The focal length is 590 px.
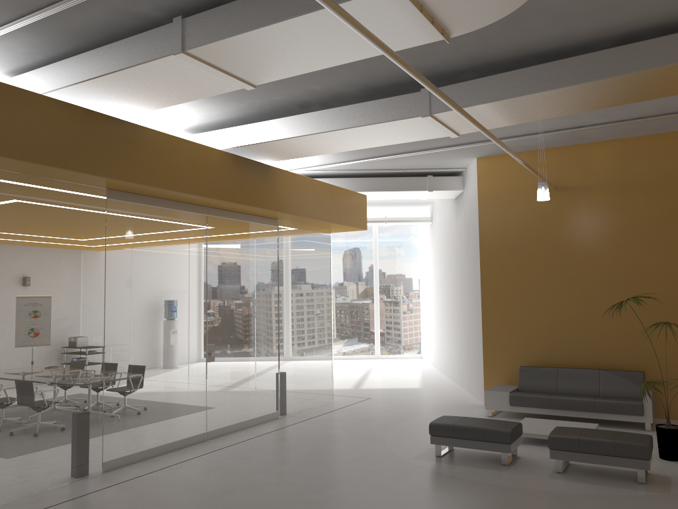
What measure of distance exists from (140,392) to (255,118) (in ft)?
13.1

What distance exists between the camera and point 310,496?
19.1 feet

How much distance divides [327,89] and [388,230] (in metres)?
11.9

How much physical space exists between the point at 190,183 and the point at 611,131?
21.4 feet

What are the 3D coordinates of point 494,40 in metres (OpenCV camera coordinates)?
(1.56, -2.14, 5.89)

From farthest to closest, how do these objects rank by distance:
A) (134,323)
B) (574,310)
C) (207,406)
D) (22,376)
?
(574,310) > (207,406) > (134,323) > (22,376)

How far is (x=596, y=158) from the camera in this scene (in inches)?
388

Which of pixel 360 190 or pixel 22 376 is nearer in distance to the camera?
pixel 22 376

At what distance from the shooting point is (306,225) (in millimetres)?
10666

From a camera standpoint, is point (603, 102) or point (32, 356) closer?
point (32, 356)

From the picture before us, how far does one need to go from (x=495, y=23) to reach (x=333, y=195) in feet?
17.7

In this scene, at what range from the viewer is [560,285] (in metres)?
10.0

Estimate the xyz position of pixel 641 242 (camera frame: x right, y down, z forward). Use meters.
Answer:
(4.85, -0.20, 9.43)

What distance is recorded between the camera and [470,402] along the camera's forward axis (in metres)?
10.8

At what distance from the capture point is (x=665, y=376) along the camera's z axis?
916cm

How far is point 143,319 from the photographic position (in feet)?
24.1

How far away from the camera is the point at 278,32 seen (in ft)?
15.7

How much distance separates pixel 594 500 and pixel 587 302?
478cm

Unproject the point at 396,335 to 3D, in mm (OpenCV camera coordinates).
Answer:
(1820, 2557, 18660)

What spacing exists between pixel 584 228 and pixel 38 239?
8174 mm

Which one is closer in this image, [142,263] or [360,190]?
[142,263]

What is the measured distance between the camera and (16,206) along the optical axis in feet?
19.6

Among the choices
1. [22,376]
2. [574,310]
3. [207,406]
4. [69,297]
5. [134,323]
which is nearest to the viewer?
[22,376]
